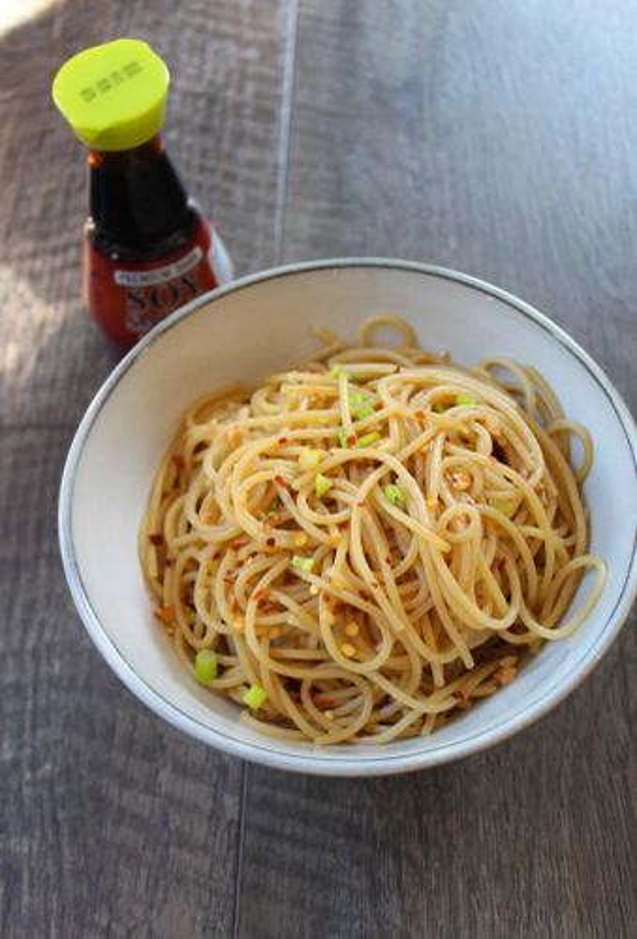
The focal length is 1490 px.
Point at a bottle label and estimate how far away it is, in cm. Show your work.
Pixel: (153, 286)
Opposite edges: (91, 308), (226, 256)
Apparent size = sqrt((226 - 91)^2 + (308 - 256)^2) = 145 px
Actual size ≈ 5.1 cm
Distance from the camera = focal length * actual size / apparent size = 1490 * 5.1 / 145 = 52.4 cm
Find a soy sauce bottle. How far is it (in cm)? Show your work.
Pixel: (136, 194)
Opposite edges: (106, 44), (158, 322)
Apparent size = sqrt((158 - 106)^2 + (322 - 44)^2) = 283 px
Actual size ≈ 9.5 cm
Distance from the camera = focal length * actual size / apparent size = 1490 * 9.5 / 283 = 50.0 cm
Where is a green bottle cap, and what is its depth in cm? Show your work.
Pixel: (113, 94)
Opposite edges: (61, 109), (168, 76)
Apparent size = sqrt((168 - 61)^2 + (109 - 76)^2) = 112 px
Actual size ≈ 3.6 cm
Distance from the camera = focal length * actual size / apparent size = 1490 * 3.6 / 112 = 47.9 cm
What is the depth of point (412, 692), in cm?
45.1
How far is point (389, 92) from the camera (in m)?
0.62
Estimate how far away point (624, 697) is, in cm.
47.8
